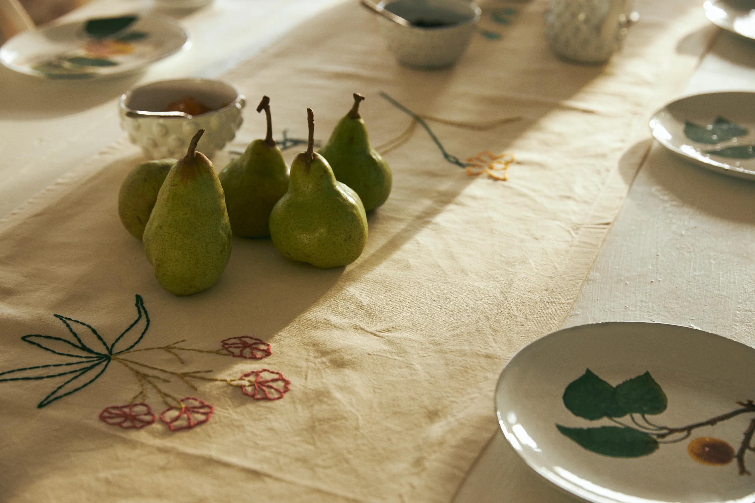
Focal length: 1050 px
the pear with speckled skin at (189,227) z-depth:
738 mm
farther target (the point at (91,271), the point at (664,149)):
The point at (664,149)
depth to the white hobnail bowl at (180,125):
879 mm
the point at (346,305) distance from lens:
758 mm
the point at (468,234) distance from viewpoint:
834 mm
line length the point at (664,149) to the white hobnail bowl at (180,125):
429 mm
the pear with speckled skin at (189,227) → the point at (468,234) length:
227 mm
